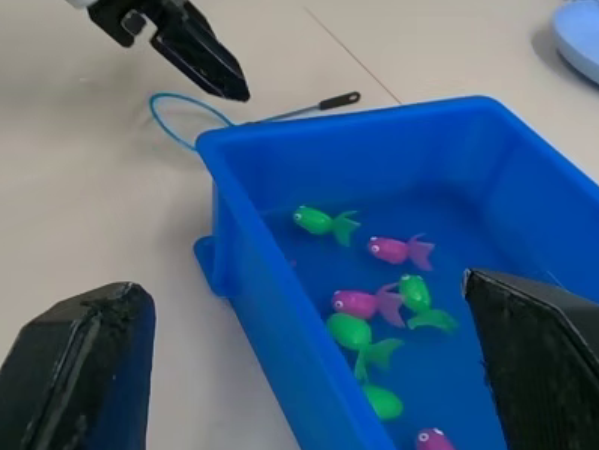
(1) Between the spot at pixel (x=122, y=377) and the spot at pixel (x=313, y=88), which is at greater depth?
Solution: spot at pixel (x=313, y=88)
(2) Guess how far the spot at pixel (x=506, y=206) is from the lens. Give it in cm. Just the number.
Solution: 35.3
(3) From where the camera sits, does the spot at pixel (x=136, y=383) lie nearer than the spot at pixel (x=188, y=270)? Write 1 for yes and 0 for no.
Solution: 1
(4) Camera distance of the spot at pixel (x=547, y=407) (cm)? Just the number.
Solution: 7.3
(5) What's the 3D distance the spot at pixel (x=122, y=377) to the spot at pixel (x=188, y=270) (cm)? Just the number.
Solution: 25.5
